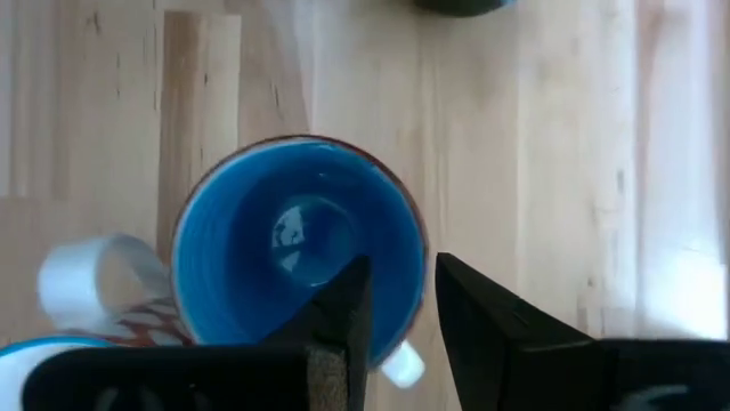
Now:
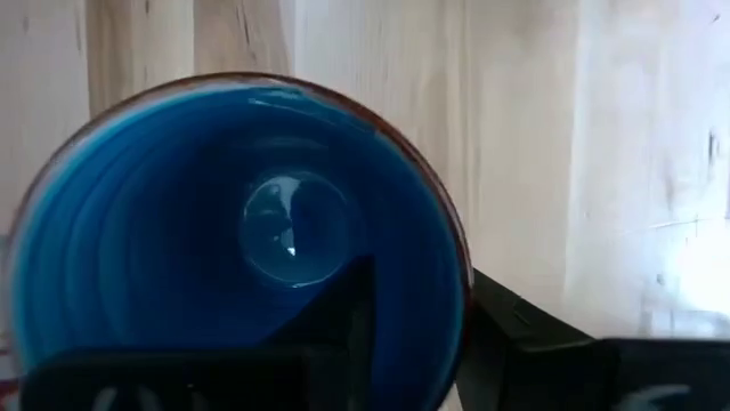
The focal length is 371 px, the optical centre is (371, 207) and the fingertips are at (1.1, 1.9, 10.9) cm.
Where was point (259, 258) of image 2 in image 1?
[284, 264]
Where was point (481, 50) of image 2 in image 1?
[449, 112]
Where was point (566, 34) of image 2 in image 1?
[508, 102]
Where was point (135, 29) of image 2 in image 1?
[196, 94]
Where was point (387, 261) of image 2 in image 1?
[381, 260]
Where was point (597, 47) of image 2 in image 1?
[532, 109]
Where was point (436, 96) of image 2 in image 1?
[415, 144]
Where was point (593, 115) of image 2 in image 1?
[532, 158]
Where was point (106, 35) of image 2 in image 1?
[175, 99]
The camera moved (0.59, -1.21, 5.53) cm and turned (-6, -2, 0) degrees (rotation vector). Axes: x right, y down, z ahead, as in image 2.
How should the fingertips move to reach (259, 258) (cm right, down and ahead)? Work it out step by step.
In image 1: (284, 264)
Lens distortion: small
Corrected for the turn = (284, 264) rotated by (6, 2, 0) degrees = (298, 224)
Parallax in x = 298 - 259 = 39 px
Pixels from centre = 298 - 371 = -73 px
Depth = (focal length * move right - pixels from centre * move ahead) / parallax = (371 * 0.59 - (-73) * 5.53) / 39 = (218.89 - (-403.69)) / 39 = 622.58 / 39 = 16.0 cm
Right of the camera = (x - centre x) * depth / focal length = (259 - 371) * 16.0 / 371 = -4.8 cm
Down from the camera = (y - centre y) * depth / focal length = (258 - 207) * 16.0 / 371 = 2.2 cm
Offset = (right, down, depth) - fingertips = (-4.8, 2.2, 16.0) - (1.1, 1.9, 10.9) = (-5.9, 0.3, 5.1) cm
Would closing now pinch that exact spot? no
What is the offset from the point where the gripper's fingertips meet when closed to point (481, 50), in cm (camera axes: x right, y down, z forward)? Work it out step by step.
In image 1: (449, 112)
Lens distortion: small
Corrected for the turn = (449, 112) rotated by (6, 2, 0) degrees = (465, 68)
Parallax in y = 68 - 50 = 18 px
Pixels from centre = 68 - 207 = -139 px
Depth = (focal length * move down - pixels from centre * move ahead) / parallax = (371 * (-1.21) - (-139) * 5.53) / 18 = (-448.91 - (-768.67)) / 18 = 319.76 / 18 = 17.8 cm
Right of the camera = (x - centre x) * depth / focal length = (481 - 371) * 17.8 / 371 = 5.3 cm
Down from the camera = (y - centre y) * depth / focal length = (50 - 207) * 17.8 / 371 = -7.5 cm
Offset = (right, down, depth) - fingertips = (5.3, -7.5, 17.8) - (1.1, 1.9, 10.9) = (4.2, -9.4, 6.9) cm
Would closing now pinch that exact spot? no
